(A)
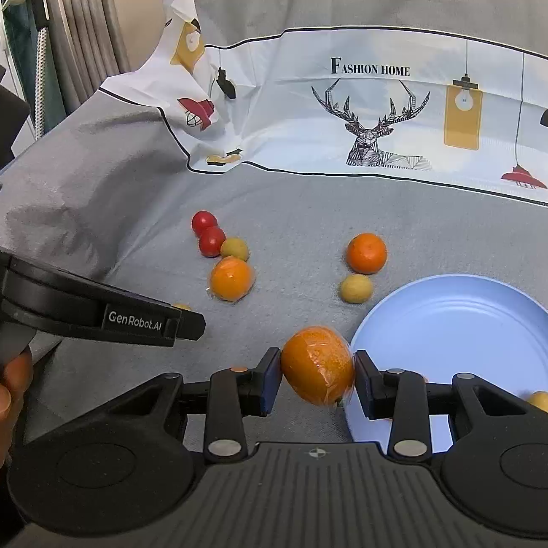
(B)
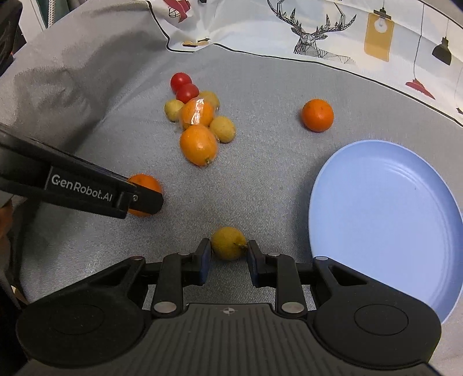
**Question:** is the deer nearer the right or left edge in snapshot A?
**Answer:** right

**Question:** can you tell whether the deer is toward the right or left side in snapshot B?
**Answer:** right

